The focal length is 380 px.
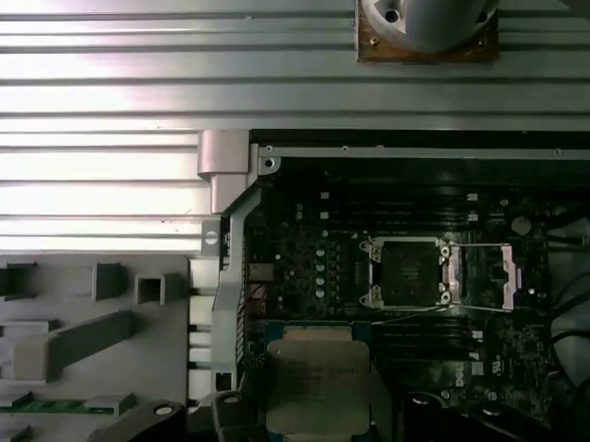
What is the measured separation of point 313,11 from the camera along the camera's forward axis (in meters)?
0.437

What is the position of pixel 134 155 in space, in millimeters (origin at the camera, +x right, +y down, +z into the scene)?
(-183, -74, 427)

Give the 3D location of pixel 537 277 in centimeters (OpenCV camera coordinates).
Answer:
(24.8, 5.8, 38.0)

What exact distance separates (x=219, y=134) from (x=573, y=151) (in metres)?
0.230

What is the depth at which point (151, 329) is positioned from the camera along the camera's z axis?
402 mm

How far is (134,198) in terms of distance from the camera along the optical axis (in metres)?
0.422

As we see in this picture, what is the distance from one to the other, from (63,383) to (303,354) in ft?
1.223

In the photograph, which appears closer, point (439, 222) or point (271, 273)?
point (271, 273)

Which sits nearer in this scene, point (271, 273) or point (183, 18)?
point (271, 273)

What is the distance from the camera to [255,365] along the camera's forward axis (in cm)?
14.4

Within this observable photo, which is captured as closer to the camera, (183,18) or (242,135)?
(242,135)

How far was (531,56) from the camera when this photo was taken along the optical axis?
1.391 feet

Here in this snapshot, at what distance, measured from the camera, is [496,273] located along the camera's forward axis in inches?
15.01

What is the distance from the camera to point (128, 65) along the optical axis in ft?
1.434

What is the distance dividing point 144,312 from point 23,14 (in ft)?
1.261

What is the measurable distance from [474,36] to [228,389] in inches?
16.86

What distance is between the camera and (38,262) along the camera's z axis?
1.356 ft

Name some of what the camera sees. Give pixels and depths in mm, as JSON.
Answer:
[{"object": "socket", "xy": [408, 270], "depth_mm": 382}, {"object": "cpu", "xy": [316, 380], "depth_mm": 151}, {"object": "green memory stick", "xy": [51, 406], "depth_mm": 383}]
